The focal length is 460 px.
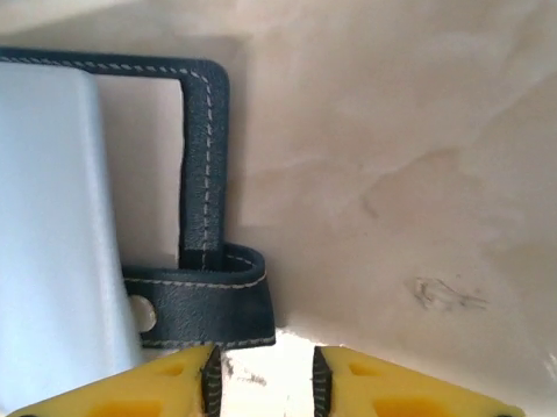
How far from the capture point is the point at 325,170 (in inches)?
3.87

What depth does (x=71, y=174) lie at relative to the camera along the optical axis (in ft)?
0.317

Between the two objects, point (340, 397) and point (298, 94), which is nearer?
point (340, 397)

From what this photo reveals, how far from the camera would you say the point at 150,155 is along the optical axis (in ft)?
0.341

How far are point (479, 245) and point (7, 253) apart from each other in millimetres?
107

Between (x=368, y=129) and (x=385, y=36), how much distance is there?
0.018 metres

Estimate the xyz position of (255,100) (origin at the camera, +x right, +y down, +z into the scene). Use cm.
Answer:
(-0.5, -2.4, 9.9)

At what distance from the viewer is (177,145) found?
10.2cm

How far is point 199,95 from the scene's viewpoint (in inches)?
3.89

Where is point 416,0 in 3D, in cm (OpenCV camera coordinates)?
(2.6, -4.0, 8.6)

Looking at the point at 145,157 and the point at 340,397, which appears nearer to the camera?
the point at 340,397

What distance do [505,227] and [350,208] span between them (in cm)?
3.0

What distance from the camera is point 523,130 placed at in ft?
0.283

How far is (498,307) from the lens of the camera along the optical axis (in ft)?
0.310

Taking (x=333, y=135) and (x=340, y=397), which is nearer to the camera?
(x=340, y=397)

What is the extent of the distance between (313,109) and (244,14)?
25 millimetres

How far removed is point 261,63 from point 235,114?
0.49 inches

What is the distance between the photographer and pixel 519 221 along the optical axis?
0.090 metres

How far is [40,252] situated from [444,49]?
0.320 ft

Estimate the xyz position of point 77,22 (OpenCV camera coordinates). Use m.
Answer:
(-0.048, -0.045, 0.107)

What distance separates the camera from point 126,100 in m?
0.103
